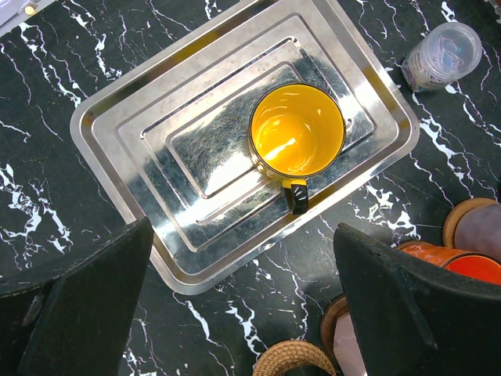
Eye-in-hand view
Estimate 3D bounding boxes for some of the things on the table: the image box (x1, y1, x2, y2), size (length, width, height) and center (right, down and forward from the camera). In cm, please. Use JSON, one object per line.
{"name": "clear plastic jar", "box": [402, 22, 482, 92], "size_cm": [6.0, 5.7, 5.6], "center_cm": [21.0, -14.2, 34.9]}

